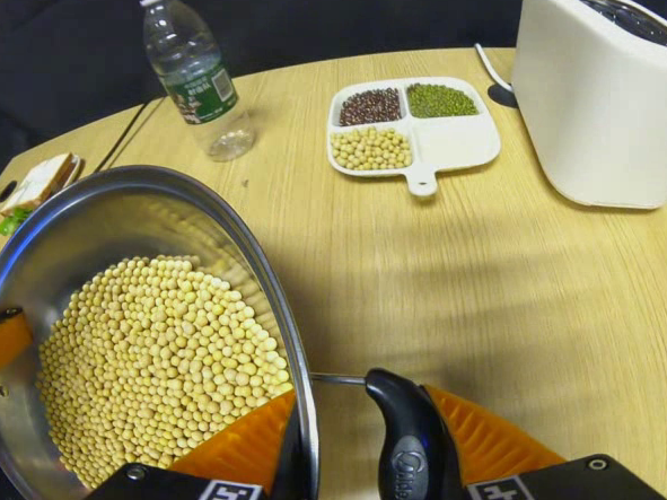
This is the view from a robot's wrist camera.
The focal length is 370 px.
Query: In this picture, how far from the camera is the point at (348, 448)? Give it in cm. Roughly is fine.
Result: 19 centimetres
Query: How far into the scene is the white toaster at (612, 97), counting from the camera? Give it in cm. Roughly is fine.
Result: 16 centimetres
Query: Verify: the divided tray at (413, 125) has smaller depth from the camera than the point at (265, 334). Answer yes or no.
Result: No
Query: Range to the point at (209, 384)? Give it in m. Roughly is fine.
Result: 0.18 metres
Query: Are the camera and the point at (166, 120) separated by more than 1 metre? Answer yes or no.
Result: No
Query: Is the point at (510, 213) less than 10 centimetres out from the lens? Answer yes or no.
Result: No
